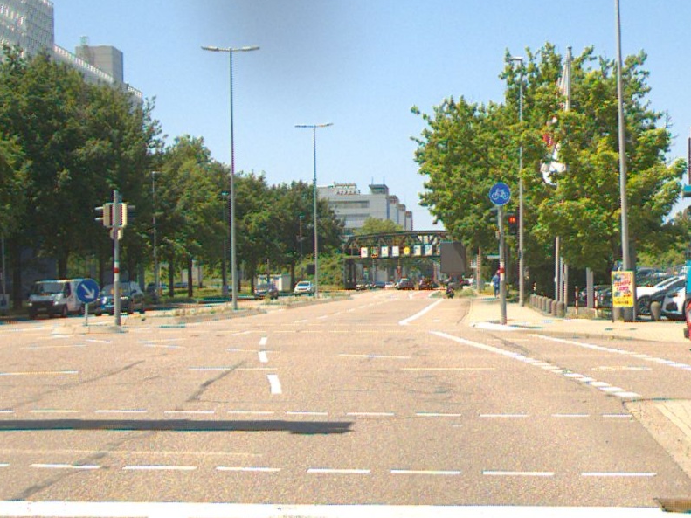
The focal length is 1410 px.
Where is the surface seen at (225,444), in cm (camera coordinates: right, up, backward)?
(-101, -151, -1232)

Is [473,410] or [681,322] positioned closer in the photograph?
[473,410]

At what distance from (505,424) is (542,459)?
2664mm

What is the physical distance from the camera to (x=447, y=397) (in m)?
16.5

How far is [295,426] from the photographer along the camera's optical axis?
13670mm

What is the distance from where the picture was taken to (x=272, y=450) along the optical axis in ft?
39.0

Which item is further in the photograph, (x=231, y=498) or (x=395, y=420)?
(x=395, y=420)

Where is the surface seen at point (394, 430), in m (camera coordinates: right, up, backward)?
(0.47, -1.54, -13.36)

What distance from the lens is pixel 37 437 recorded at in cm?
1304

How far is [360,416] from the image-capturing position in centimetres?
1463

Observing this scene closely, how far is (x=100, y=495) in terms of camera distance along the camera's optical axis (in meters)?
9.62

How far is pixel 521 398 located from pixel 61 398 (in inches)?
213

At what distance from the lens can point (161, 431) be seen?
13476mm

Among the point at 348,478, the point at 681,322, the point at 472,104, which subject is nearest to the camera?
the point at 348,478

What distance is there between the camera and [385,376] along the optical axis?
20126 millimetres

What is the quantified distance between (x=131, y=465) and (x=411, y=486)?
244 centimetres

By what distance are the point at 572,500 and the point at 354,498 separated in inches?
57.0

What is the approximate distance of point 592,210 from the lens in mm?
38441

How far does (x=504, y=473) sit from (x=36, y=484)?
11.0 ft

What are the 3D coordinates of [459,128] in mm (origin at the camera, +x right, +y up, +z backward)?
(5769, 6332, -71863)

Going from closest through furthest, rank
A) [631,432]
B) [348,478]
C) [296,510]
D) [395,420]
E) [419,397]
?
[296,510]
[348,478]
[631,432]
[395,420]
[419,397]

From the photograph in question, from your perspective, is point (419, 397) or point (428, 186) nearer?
point (419, 397)

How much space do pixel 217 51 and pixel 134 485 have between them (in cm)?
4900
